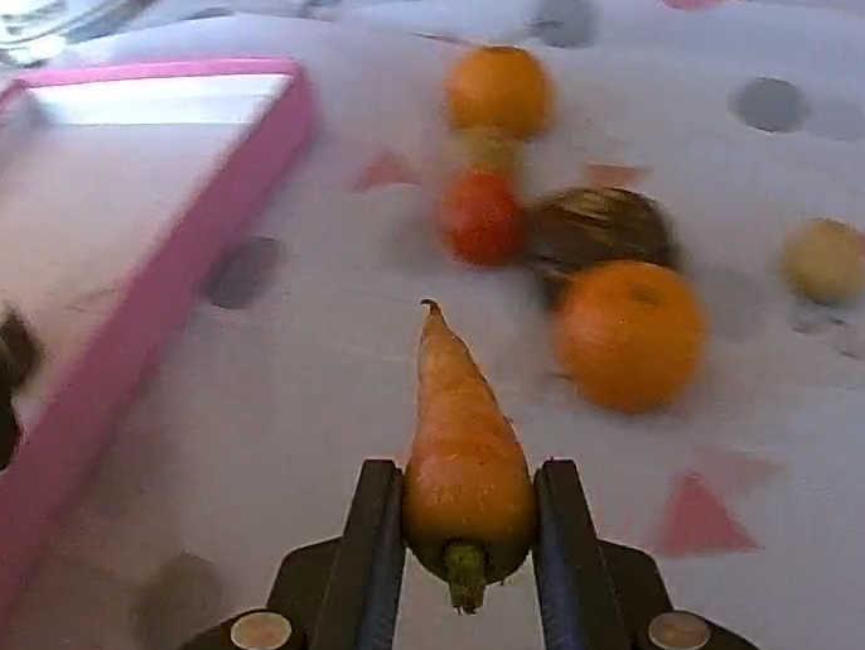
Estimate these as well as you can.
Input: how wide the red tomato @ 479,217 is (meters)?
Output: Close to 0.026m.
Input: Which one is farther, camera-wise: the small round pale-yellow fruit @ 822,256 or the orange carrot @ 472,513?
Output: The small round pale-yellow fruit is the farther one.
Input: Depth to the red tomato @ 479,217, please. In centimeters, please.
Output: It's 23.5cm away.
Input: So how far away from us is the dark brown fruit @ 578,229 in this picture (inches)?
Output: It's roughly 8.7in from the lens.
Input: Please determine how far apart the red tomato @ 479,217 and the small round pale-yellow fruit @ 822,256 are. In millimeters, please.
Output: They're about 104mm apart.
